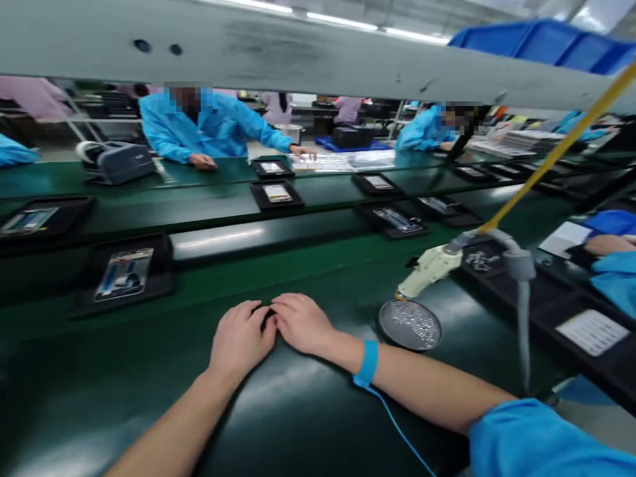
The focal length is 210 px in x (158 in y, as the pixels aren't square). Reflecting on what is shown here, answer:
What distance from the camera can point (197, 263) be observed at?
48.2 centimetres

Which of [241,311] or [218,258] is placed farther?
[218,258]

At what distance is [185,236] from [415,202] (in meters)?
0.80

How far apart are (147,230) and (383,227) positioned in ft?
2.24

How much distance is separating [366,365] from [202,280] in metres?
0.36

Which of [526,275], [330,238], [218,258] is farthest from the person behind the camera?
[330,238]

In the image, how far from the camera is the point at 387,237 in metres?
0.63

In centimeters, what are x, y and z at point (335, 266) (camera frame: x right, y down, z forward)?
(4.2, 9.1, 51.9)

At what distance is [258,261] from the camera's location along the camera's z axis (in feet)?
1.63

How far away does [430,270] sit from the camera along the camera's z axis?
0.958ft

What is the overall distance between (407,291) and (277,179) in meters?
0.77

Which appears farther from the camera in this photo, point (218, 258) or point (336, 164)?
point (336, 164)

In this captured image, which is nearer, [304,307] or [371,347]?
[371,347]

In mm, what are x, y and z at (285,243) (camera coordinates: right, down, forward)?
(-86, 19, 564)

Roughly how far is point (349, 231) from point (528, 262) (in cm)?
45.0

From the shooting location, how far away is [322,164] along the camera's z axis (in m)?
1.08

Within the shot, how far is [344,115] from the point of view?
3876mm

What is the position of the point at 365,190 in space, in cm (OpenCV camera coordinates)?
(20.0, -26.8, 88.9)

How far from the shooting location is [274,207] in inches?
28.53

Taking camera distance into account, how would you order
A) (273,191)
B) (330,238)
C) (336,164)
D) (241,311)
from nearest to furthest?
(241,311), (330,238), (273,191), (336,164)

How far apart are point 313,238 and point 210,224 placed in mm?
319

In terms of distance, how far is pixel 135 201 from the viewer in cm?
70.2

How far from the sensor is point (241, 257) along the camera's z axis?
50.4 cm
